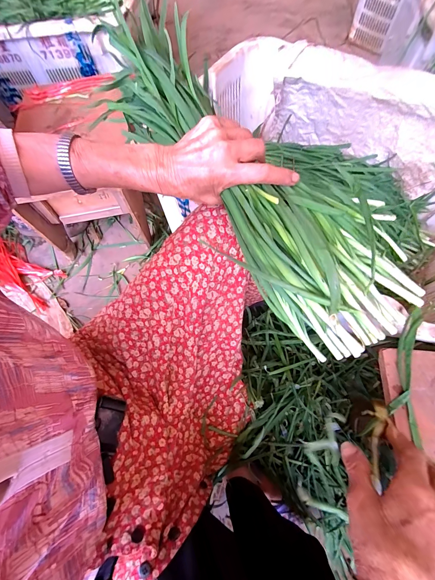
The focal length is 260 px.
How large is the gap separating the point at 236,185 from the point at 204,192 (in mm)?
39

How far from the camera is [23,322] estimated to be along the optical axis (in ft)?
0.71

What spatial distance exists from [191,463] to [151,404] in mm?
118

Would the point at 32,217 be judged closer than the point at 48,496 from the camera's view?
No

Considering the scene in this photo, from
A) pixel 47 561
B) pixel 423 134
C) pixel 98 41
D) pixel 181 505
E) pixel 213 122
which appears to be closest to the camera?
pixel 47 561

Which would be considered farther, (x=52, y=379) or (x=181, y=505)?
(x=181, y=505)

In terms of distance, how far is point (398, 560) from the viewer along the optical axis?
162 millimetres

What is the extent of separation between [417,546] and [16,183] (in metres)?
0.50

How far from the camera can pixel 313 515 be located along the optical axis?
0.55 metres

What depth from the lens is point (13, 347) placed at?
0.20 m

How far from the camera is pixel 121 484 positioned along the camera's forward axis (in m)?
0.29

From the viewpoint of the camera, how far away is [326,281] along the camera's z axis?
0.855 feet

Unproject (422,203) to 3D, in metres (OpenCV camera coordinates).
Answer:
(0.507, -0.209, 0.708)

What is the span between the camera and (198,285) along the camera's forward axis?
37.7 cm

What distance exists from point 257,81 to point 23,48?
28.47 inches

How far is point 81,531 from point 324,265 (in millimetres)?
328

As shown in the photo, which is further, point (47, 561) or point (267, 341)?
point (267, 341)

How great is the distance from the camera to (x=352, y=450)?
0.26m

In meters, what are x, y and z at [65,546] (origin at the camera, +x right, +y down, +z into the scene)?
(-0.123, 0.207, 0.182)

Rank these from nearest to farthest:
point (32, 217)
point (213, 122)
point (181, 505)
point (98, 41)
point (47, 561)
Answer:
point (47, 561)
point (213, 122)
point (181, 505)
point (32, 217)
point (98, 41)

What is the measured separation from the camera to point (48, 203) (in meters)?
0.71

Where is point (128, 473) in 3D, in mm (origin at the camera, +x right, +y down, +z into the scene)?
(-116, 239, 307)

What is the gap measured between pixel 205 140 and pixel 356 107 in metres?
0.53
